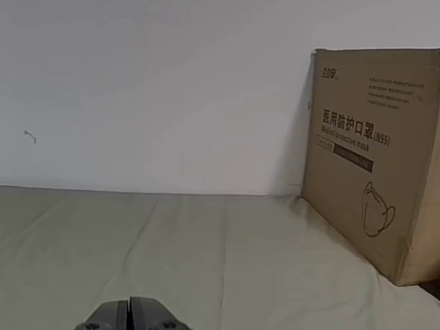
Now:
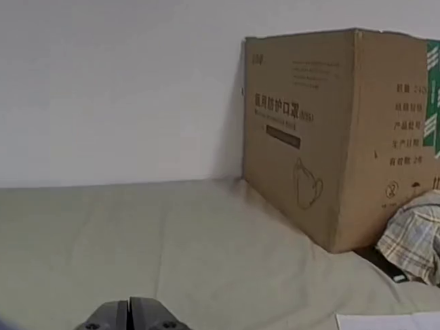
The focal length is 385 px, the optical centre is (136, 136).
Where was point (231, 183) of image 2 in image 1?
[291, 202]
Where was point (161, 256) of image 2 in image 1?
[222, 277]
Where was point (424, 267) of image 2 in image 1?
out of view
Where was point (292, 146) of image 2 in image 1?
[363, 168]
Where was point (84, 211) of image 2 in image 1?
[139, 220]
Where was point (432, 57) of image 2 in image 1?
out of view
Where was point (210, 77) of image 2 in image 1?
[277, 89]
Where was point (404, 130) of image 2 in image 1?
out of view
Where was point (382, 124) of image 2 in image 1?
out of view
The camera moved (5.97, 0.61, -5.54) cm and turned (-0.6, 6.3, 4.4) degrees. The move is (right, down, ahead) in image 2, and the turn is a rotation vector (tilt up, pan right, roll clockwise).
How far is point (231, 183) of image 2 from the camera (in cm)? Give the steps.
Match in image 1: (291, 202)
Lens distortion: too large to triangulate
Estimated depth ≈ 127.4 cm
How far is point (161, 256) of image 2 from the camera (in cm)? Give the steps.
Match in image 1: (222, 277)
Lens distortion: too large to triangulate
Estimated depth ≈ 79.6 cm
